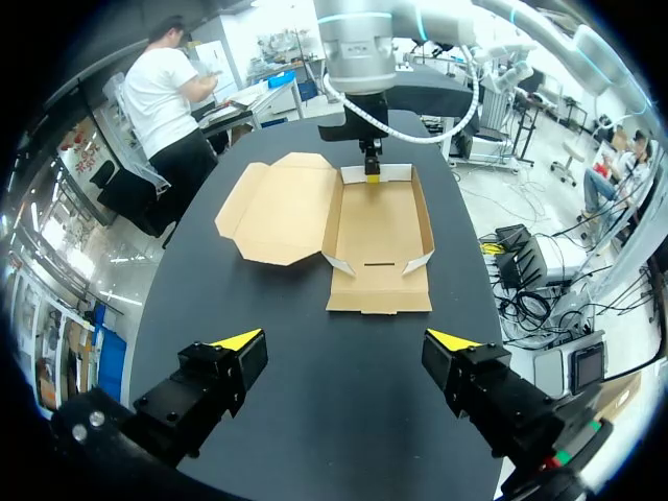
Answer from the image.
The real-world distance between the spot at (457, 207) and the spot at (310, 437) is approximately seventeen inches.
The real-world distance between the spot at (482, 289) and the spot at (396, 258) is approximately six inches.
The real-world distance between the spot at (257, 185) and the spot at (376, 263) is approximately ten inches.
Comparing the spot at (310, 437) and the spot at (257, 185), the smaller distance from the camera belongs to the spot at (310, 437).
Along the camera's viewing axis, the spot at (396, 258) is thirteen inches out.
